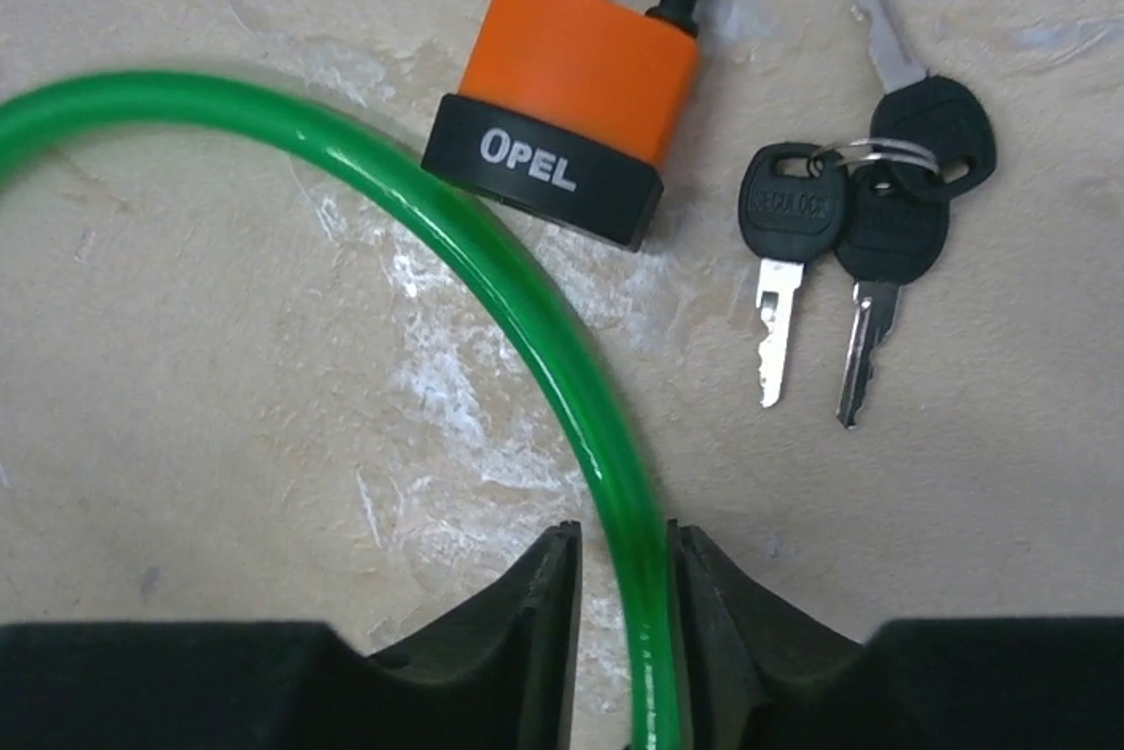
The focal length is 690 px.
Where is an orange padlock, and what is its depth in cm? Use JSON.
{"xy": [558, 120], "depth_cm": 12.8}
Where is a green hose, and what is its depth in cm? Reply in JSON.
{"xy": [78, 104], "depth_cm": 16.4}
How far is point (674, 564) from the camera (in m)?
0.137
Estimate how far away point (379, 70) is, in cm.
15.7
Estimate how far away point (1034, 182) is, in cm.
13.7
